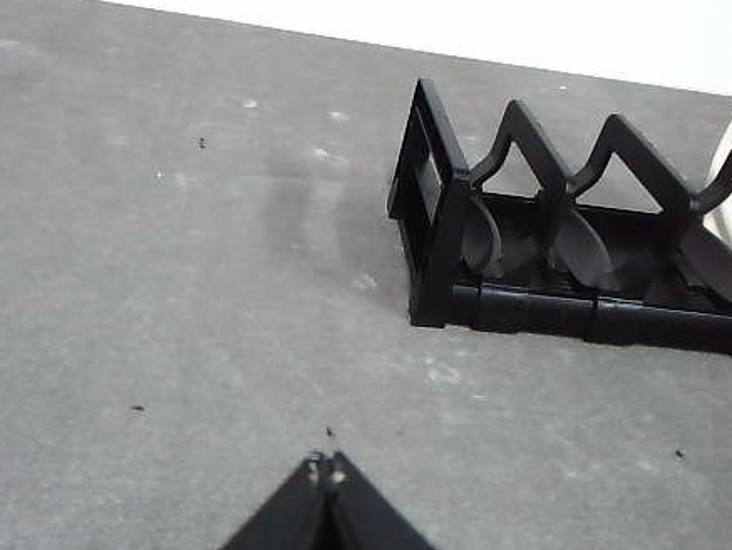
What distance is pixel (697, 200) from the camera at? 34.8 cm
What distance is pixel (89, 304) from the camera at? 32.5 cm
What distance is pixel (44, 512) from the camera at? 23.5 cm
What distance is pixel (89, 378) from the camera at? 28.8 cm
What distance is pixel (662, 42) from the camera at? 75.6 cm
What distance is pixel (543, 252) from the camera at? 41.7 cm
